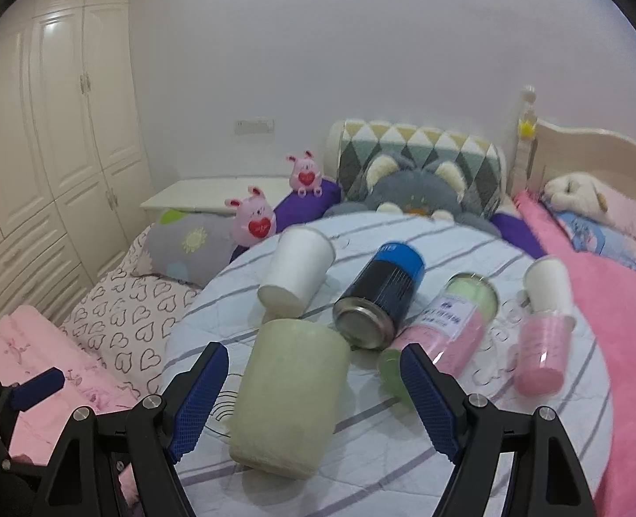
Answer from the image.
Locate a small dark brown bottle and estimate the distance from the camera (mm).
The camera can't see the small dark brown bottle from here.
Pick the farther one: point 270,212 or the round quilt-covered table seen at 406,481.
point 270,212
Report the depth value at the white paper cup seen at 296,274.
~270 millimetres
